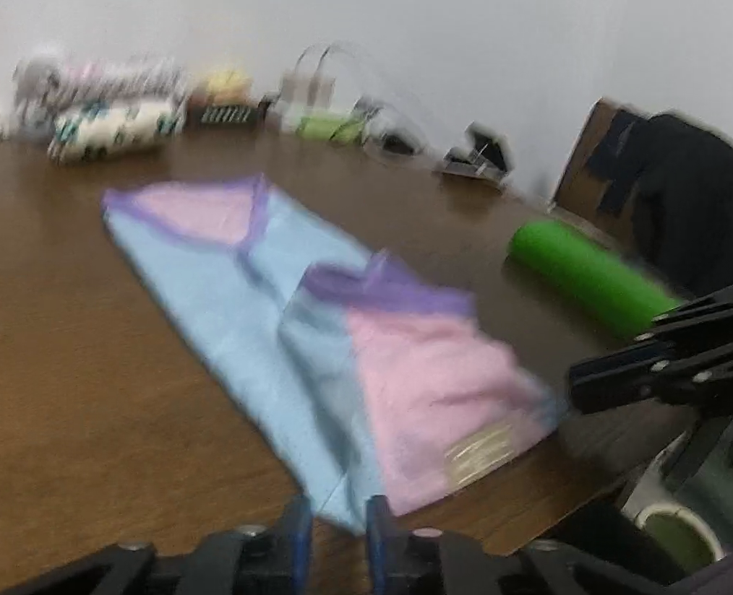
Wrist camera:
Next: the garment at (339, 366) or point (595, 208), which is closer to the camera? Tell me briefly.
The garment at (339, 366), I think.
Next: point (97, 238) or point (350, 471), which is closer to the camera? Tell me briefly.
Point (350, 471), I think.
Next: point (247, 385) or point (700, 48), which is closer to the camera? Tell me briefly.
Point (247, 385), I think.
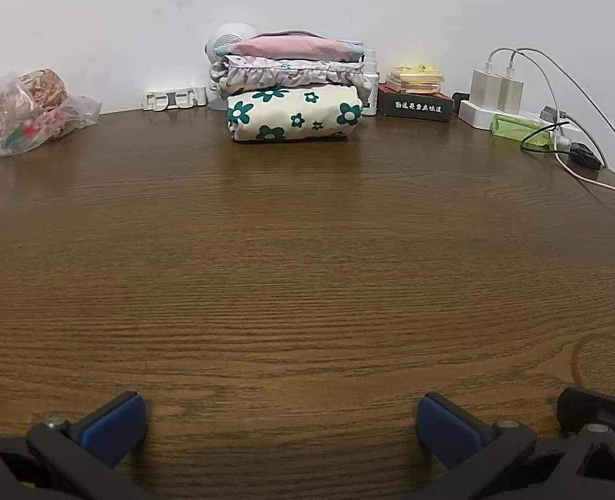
Next: the dark box at (415, 106) or the brown wooden table at (284, 260), which is closer to the camera? Tell me briefly.
The brown wooden table, I think.
Next: point (98, 7) or the plastic bag at (9, 111), which is closer to the camera? Tell me briefly.
The plastic bag at (9, 111), I think.
Next: point (393, 337) or point (544, 433), which is closer to the camera? Tell me briefly.
Point (544, 433), I think.
